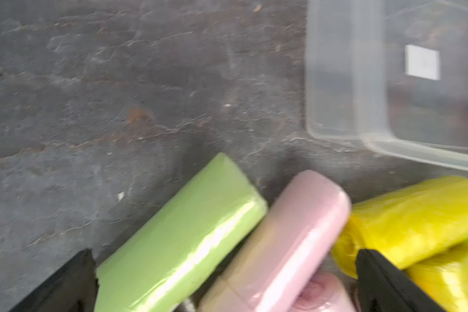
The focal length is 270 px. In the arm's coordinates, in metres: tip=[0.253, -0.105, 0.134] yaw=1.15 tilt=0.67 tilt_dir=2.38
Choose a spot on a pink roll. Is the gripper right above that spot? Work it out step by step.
Pink roll: pixel (270, 256)
Where the gripper would land: (190, 219)
Gap right in the picture ≈ 0.056 m
Gap up in the picture ≈ -0.025 m
Picture right, in the arm's axes = (cos(yaw), sin(yaw)) = (cos(1.15), sin(1.15)) = (0.408, 0.913)
Picture up, in the arm's axes = (-sin(yaw), cos(yaw)) = (-0.913, 0.408)
Move = gap right × picture right + gap up × picture up = 0.056 × (0.408, 0.913) + (-0.025) × (-0.913, 0.408) = (0.046, 0.041) m
Target = tip + move = (0.253, -0.105) + (0.046, 0.041) = (0.299, -0.064) m
Length of the move = √(0.046² + 0.041²) = 0.062 m
Lined up (within 0.02 m)? 0.062 ≥ 0.02, so no
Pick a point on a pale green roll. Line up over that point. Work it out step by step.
Pale green roll: pixel (177, 254)
Where the gripper would land: (190, 219)
Gap right in the picture ≈ -0.008 m
Gap up in the picture ≈ -0.020 m
Picture right, in the arm's axes = (cos(yaw), sin(yaw)) = (cos(1.15), sin(1.15)) = (0.408, 0.913)
Picture up, in the arm's axes = (-sin(yaw), cos(yaw)) = (-0.913, 0.408)
Move = gap right × picture right + gap up × picture up = -0.008 × (0.408, 0.913) + (-0.020) × (-0.913, 0.408) = (0.015, -0.015) m
Target = tip + move = (0.253, -0.105) + (0.015, -0.015) = (0.268, -0.120) m
Length of the move = √(0.015² + (-0.015)²) = 0.021 m
Already lined up (within 0.02 m)? 0.021 ≥ 0.02, so no
